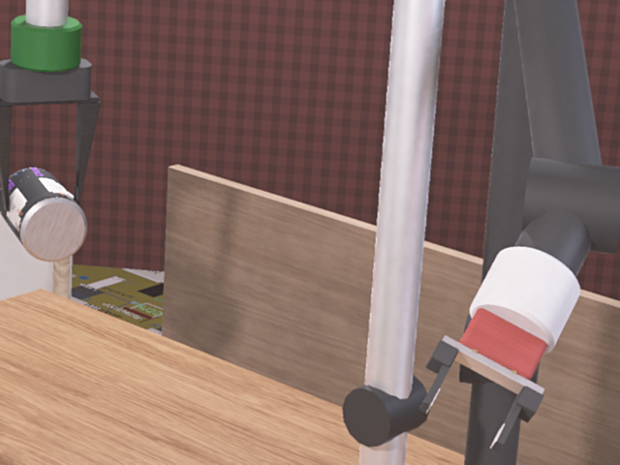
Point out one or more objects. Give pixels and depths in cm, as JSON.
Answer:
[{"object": "can", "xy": [44, 215], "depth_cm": 185.4}]

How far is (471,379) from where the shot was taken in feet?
5.73

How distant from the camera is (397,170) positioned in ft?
5.08

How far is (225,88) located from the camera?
183.47 inches

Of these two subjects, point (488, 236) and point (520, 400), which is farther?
point (488, 236)

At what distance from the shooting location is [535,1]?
4.930 ft

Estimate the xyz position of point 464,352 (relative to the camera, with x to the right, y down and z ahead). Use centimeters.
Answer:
(11.9, 9.2, 132.8)

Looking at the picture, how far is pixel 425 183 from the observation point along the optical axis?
1.56 metres

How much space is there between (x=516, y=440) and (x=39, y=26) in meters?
0.66

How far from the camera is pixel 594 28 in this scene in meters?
4.54

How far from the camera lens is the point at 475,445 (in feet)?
5.82

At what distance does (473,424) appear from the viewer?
69.73 inches

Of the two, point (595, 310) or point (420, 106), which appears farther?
point (595, 310)

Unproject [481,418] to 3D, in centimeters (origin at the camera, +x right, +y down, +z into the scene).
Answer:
(17.5, 19.0, 176.0)

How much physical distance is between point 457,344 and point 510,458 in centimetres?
47.7

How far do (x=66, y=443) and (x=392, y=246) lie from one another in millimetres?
565

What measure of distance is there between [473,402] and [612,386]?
1.418 ft

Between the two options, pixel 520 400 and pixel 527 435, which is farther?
pixel 527 435
